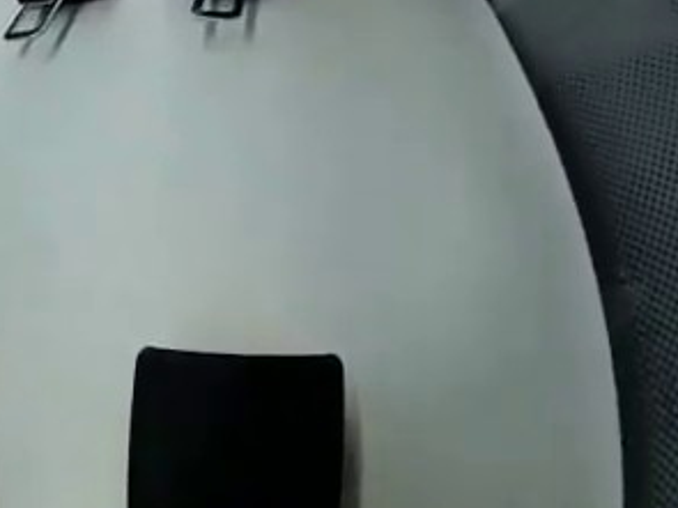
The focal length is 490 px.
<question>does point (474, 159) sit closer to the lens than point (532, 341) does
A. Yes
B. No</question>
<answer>B.</answer>
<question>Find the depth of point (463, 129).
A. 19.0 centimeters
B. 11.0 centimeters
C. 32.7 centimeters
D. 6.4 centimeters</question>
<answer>A.</answer>
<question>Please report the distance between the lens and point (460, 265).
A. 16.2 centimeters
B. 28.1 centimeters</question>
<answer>A.</answer>
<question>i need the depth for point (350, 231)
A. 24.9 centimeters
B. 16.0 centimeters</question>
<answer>B.</answer>
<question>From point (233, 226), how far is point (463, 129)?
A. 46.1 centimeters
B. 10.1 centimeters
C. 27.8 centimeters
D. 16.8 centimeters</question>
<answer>B.</answer>
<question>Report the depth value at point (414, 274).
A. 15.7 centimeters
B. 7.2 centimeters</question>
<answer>A.</answer>
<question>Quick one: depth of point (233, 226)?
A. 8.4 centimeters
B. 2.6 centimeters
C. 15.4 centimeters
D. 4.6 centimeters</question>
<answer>C.</answer>
